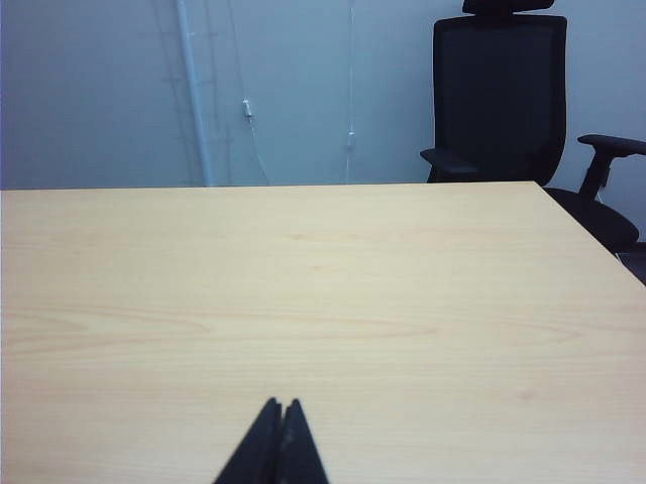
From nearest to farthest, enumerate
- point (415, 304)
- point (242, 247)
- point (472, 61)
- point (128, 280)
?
point (415, 304), point (128, 280), point (242, 247), point (472, 61)

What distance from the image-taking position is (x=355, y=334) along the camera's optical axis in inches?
15.05

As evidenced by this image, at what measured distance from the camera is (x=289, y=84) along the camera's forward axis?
1.802 meters

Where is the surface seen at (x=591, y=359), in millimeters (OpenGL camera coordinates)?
(197, -89, -346)

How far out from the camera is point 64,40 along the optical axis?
5.817 feet

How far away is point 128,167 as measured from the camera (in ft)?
6.539

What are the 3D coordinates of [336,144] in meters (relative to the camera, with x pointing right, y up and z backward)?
(0.032, 0.395, -1.888)

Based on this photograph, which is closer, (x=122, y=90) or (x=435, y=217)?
(x=435, y=217)

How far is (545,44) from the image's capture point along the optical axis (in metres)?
1.403

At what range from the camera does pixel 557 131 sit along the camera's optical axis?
1.502 m

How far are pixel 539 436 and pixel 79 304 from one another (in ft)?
1.322

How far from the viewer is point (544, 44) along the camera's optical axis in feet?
4.601

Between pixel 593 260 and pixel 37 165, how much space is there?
2.193 m

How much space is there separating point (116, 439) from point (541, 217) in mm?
519

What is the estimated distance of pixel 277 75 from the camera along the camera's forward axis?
1.790 m

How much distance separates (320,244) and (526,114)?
1.190 meters

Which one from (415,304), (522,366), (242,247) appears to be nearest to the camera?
(522,366)

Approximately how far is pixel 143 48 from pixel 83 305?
5.354ft

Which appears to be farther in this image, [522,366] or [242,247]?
[242,247]

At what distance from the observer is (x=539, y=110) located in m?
1.462

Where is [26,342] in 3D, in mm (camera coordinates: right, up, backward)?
(-255, -86, -390)

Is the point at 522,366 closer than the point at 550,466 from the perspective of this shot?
No

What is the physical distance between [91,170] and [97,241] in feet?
5.413
